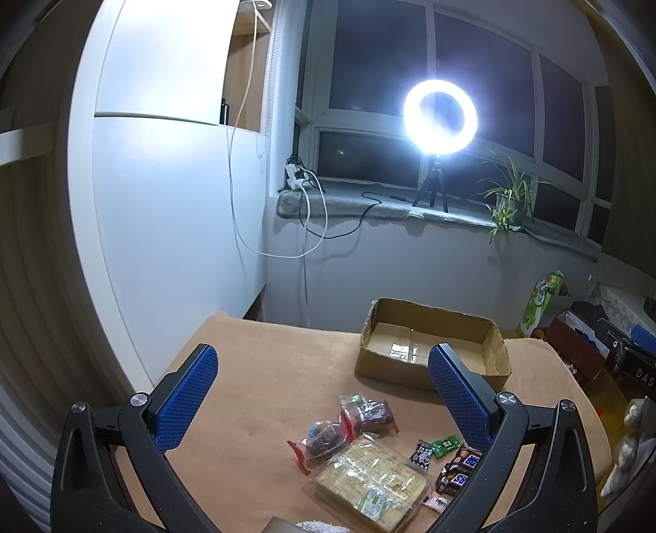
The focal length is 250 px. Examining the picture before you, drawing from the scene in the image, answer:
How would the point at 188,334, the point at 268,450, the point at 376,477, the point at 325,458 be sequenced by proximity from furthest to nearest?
1. the point at 188,334
2. the point at 268,450
3. the point at 325,458
4. the point at 376,477

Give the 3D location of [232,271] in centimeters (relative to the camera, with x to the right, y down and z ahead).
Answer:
(-23.0, -0.3, 60.8)

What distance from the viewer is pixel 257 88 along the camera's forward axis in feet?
2.032

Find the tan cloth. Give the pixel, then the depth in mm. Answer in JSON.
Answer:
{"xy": [263, 369], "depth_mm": 378}

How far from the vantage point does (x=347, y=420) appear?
0.274 meters

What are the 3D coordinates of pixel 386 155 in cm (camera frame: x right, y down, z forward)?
(38.5, -72.5, 140.7)

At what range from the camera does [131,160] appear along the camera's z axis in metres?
0.226

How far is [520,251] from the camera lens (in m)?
0.753

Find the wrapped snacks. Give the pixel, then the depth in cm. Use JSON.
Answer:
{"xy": [361, 451], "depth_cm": 22.2}

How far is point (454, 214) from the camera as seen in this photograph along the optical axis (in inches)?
29.83

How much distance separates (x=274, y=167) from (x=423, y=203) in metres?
0.551

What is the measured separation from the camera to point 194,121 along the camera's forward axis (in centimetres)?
34.0

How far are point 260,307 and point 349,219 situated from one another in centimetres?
48.0

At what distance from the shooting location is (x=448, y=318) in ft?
1.509

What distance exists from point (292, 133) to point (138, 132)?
83.8 cm

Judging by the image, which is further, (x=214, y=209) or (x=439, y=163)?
(x=439, y=163)

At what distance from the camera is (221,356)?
0.392m

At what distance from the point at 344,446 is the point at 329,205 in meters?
0.682

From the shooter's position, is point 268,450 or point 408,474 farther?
point 268,450
